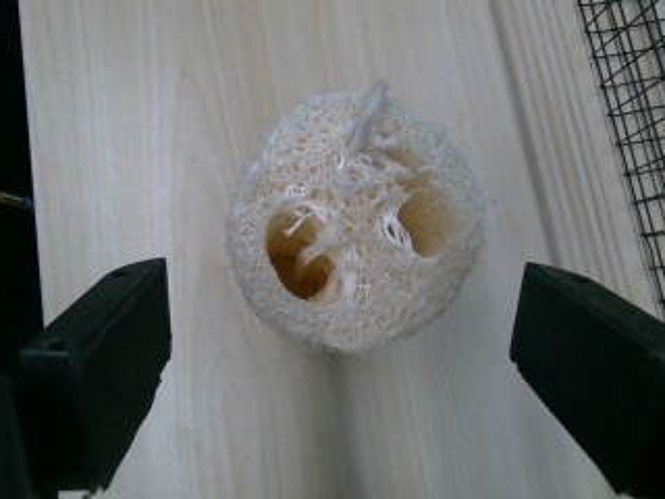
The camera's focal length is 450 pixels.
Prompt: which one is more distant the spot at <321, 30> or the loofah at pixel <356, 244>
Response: The spot at <321, 30>

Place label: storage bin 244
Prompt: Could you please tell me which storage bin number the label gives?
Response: Storage bin 244

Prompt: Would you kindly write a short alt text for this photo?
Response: Pale fibrous loofah between black gripper fingers

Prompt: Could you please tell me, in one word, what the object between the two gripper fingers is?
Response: Loofah

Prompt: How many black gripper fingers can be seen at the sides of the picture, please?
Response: There are two black gripper fingers.

